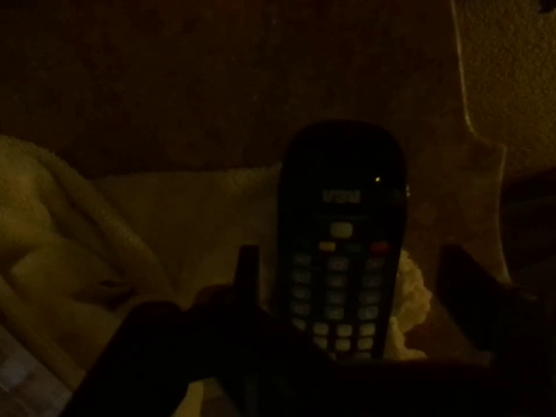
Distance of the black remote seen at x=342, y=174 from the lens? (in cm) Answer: 15.3 centimetres
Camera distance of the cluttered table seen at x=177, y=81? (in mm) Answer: 185 millimetres
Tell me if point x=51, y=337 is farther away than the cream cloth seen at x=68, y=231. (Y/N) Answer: N
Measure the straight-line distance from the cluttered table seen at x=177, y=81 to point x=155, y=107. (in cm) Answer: 1.6 centimetres
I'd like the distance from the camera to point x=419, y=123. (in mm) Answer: 185 millimetres
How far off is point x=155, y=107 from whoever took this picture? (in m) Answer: 0.190 metres
